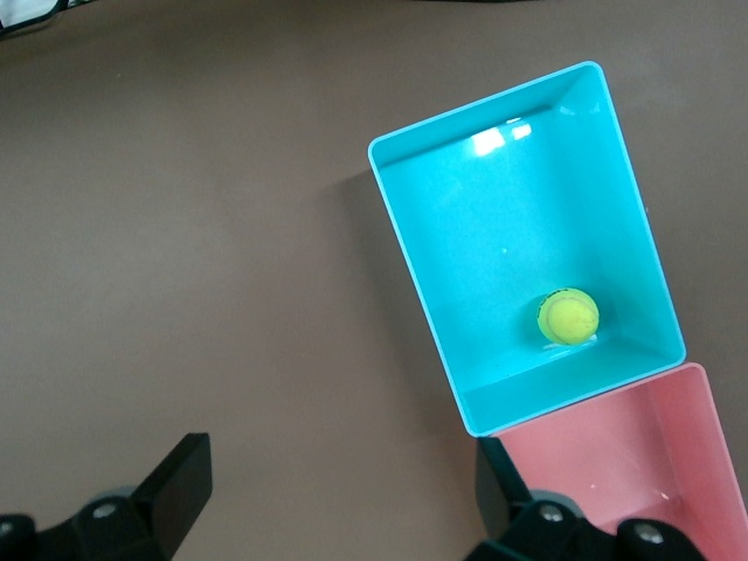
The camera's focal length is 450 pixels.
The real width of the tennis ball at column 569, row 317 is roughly 6cm.
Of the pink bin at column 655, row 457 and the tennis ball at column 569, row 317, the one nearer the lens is the tennis ball.
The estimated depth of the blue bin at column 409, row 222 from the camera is 54cm.
